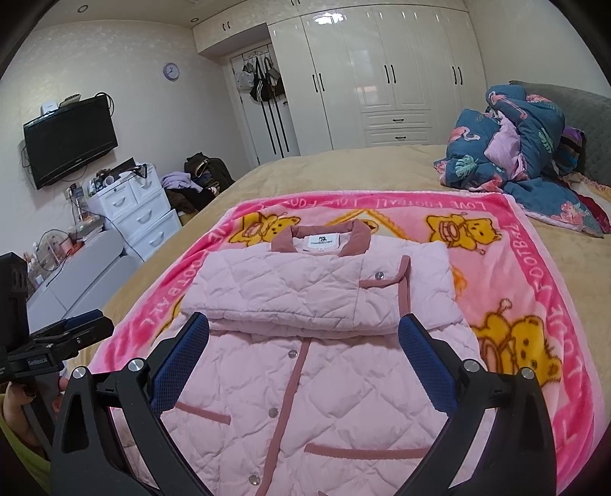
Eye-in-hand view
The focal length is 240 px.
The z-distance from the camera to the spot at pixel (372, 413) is 21.7 centimeters.
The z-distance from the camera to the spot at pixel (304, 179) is 115.9 centimeters.
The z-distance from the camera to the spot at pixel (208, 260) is 51.7 centimeters.
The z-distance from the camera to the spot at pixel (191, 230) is 90.7 centimeters.
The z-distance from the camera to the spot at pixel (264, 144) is 327.7 centimeters.
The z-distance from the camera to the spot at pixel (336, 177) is 109.6 centimeters.
